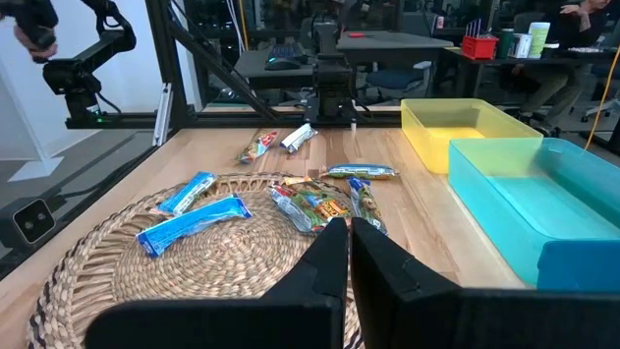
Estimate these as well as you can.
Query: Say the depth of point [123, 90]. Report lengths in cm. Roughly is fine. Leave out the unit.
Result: 89
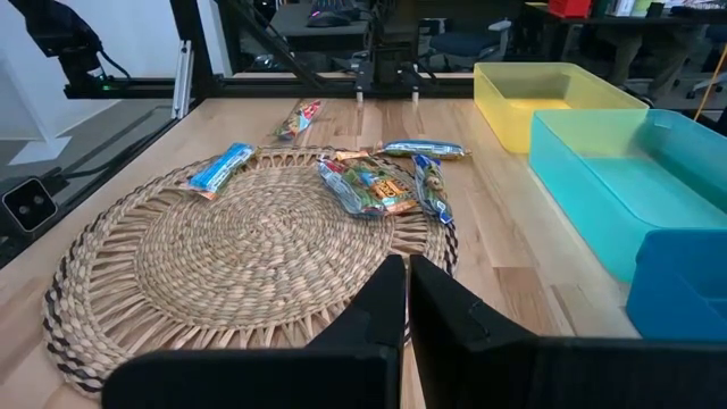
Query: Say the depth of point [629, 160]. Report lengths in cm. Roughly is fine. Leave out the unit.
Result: 50
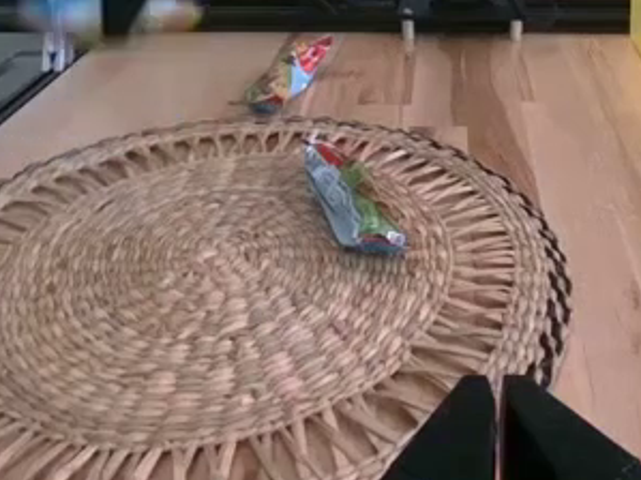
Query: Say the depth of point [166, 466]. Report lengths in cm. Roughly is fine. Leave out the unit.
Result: 28
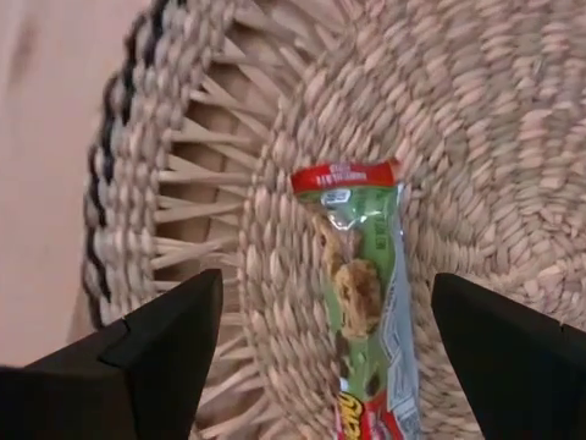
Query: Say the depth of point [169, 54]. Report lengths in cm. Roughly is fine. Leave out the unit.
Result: 16
